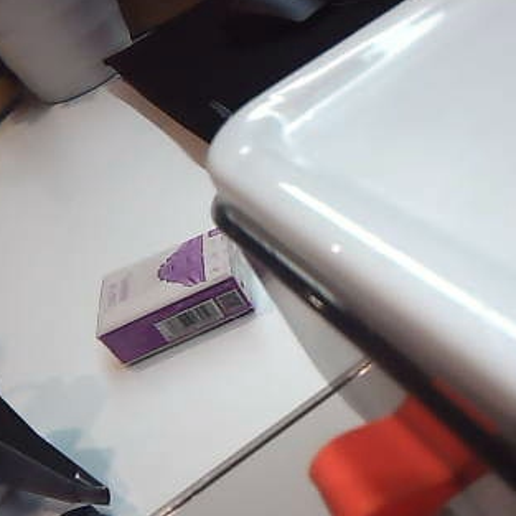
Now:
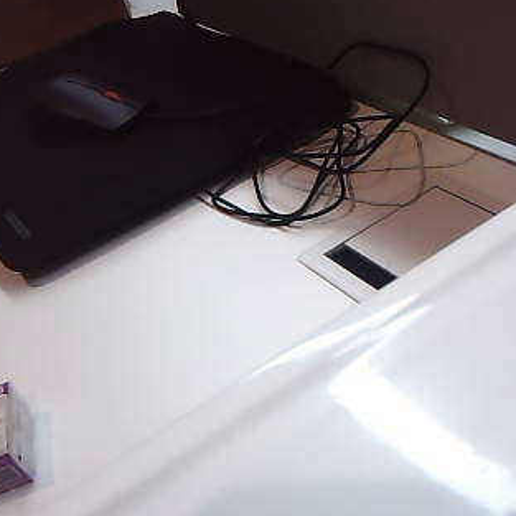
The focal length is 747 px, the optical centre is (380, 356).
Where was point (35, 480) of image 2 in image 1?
[256, 309]
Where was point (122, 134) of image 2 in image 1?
[310, 28]
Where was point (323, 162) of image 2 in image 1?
hidden
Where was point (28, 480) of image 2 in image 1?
[250, 309]
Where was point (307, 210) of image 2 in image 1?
hidden
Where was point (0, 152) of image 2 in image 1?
[200, 61]
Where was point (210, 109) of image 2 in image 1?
out of view
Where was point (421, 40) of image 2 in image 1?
out of view
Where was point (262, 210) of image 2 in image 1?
hidden
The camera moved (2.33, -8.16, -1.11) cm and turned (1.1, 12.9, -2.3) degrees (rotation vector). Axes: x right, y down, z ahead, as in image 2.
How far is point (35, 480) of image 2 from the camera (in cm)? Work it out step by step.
Match in image 1: (256, 309)
Lens distortion: small
Corrected for the turn = (256, 309) rotated by (-1.1, -12.9, 2.3) degrees = (75, 312)
Shift in y = 312 - 480 = -168 px
Pixels from centre = 312 - 356 = -44 px
Depth = (focal length * move down - pixels from centre * move ahead) / shift = (747 * (-8.16) - (-44) * (-1.11)) / (-168) = (-6095.52 - 48.84) / (-168) = -6144.36 / (-168) = 36.6 cm
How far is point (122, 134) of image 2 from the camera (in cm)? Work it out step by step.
Match in image 1: (310, 28)
Lens distortion: small
Corrected for the turn = (310, 28) rotated by (-1.1, -12.9, 2.3) degrees = (149, 24)
Shift in y = 24 - 134 = -110 px
Pixels from centre = 24 - 356 = -332 px
Depth = (focal length * move down - pixels from centre * move ahead) / shift = (747 * (-8.16) - (-332) * (-1.11)) / (-110) = (-6095.52 - 368.52) / (-110) = -6464.04 / (-110) = 58.8 cm
